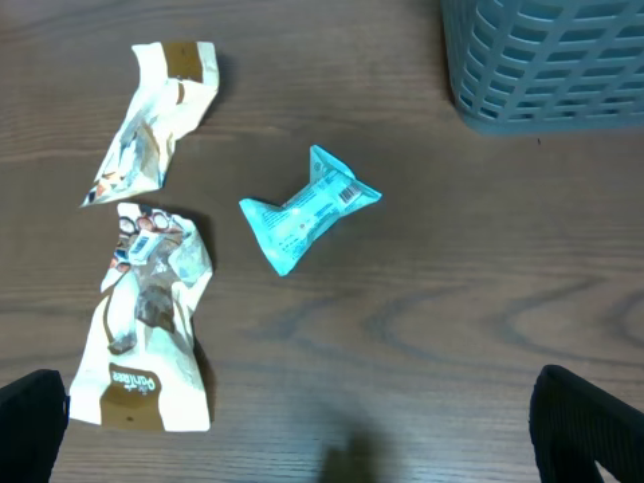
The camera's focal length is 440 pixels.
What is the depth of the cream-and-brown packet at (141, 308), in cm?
43.6
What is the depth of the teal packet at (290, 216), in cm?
43.2
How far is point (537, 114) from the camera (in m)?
0.400
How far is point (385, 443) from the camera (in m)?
0.383
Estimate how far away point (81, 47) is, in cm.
58.4
